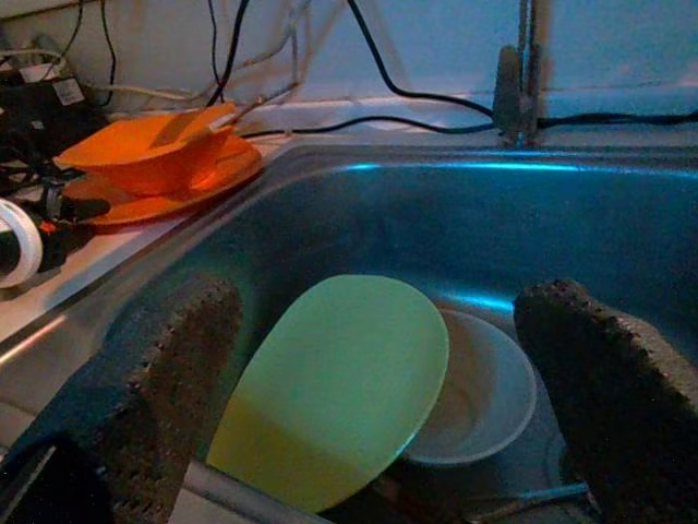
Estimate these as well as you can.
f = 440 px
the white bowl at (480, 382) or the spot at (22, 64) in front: the white bowl at (480, 382)
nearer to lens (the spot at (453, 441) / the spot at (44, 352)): the spot at (44, 352)
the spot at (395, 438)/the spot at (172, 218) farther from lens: the spot at (172, 218)
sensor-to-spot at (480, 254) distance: 18.0 in
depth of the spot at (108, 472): 2.2 in
